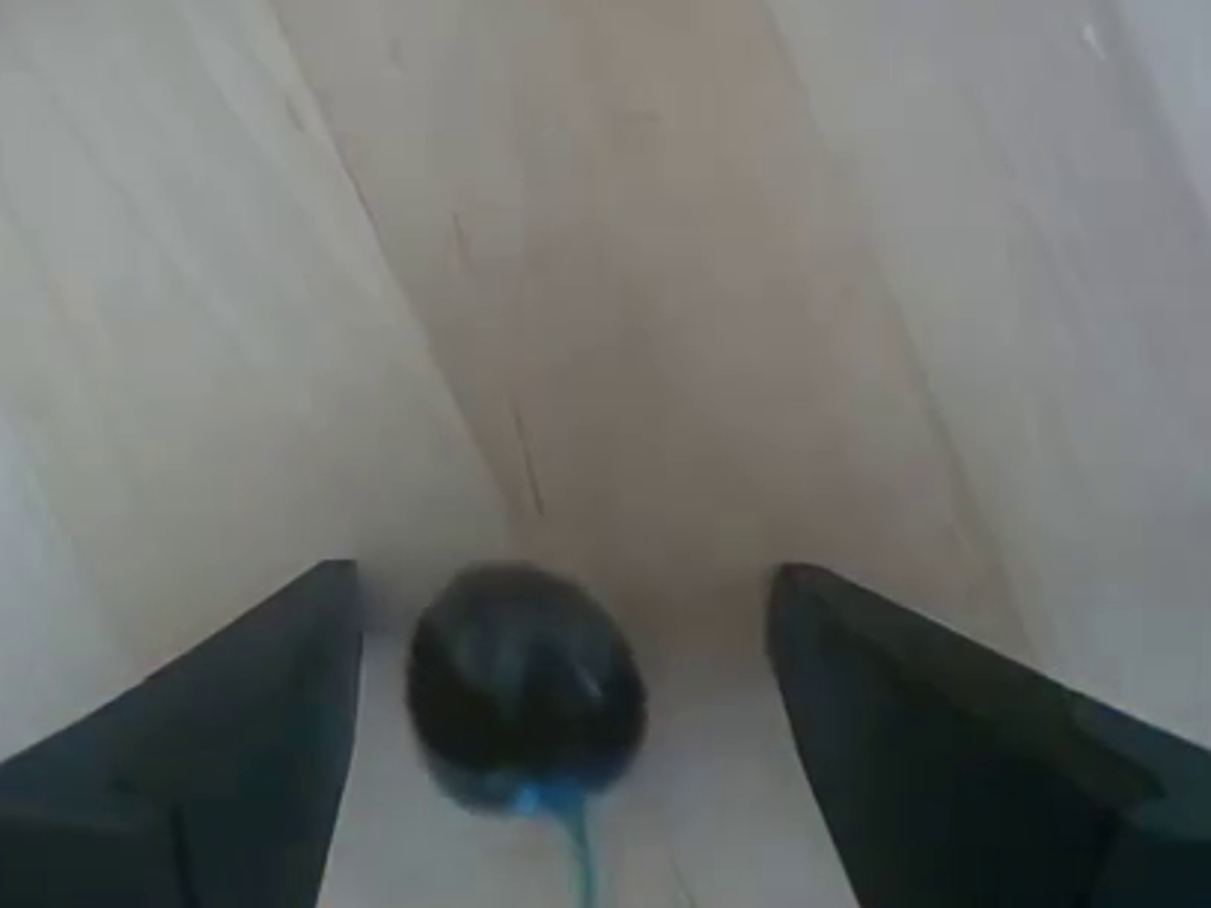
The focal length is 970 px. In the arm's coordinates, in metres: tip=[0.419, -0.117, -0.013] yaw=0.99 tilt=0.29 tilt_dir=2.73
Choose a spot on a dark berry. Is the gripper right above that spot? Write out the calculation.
Dark berry: pixel (525, 683)
Going straight down, the gripper lands at: (570, 641)
Gap right in the picture ≈ -0.005 m
Gap up in the picture ≈ -0.002 m
Picture right, in the arm's axes = (cos(yaw), sin(yaw)) = (cos(0.99), sin(0.99)) = (0.549, 0.836)
Picture up, in the arm's axes = (-sin(yaw), cos(yaw)) = (-0.836, 0.549)
Move = gap right * picture right + gap up * picture up = -0.005 * (0.549, 0.836) + (-0.002) * (-0.836, 0.549) = (-0.001, -0.005) m
Target = tip + move = (0.419, -0.117) + (-0.001, -0.005) = (0.418, -0.122) m
Distance to move = sqrt((-0.001)^2 + (-0.005)^2) = 0.005 m
Lined up (within 0.02 m)? 0.005 < 0.02, so yes
